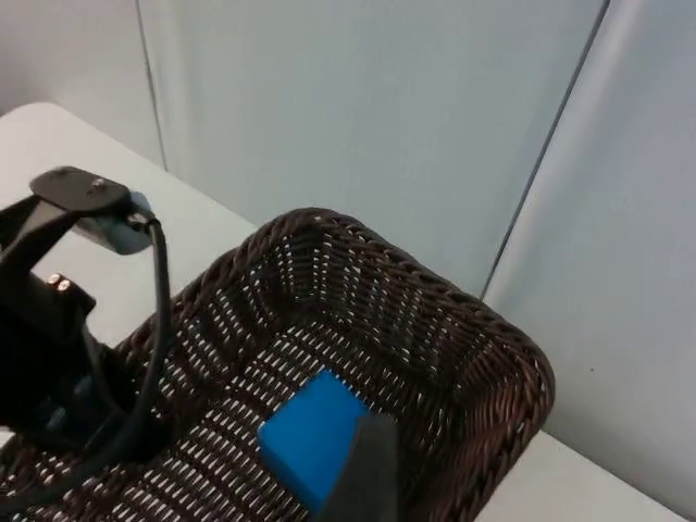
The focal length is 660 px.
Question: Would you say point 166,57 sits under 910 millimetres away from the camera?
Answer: yes

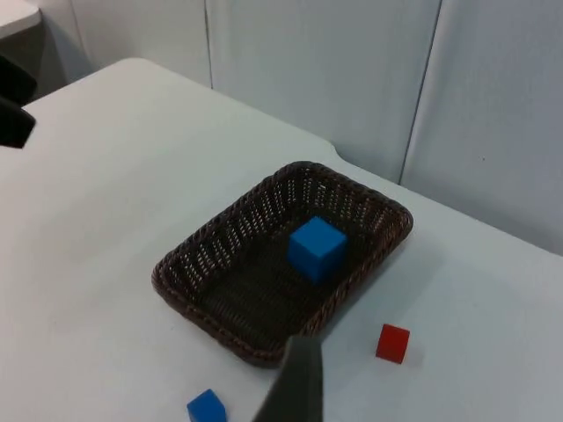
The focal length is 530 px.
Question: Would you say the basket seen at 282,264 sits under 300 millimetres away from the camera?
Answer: no

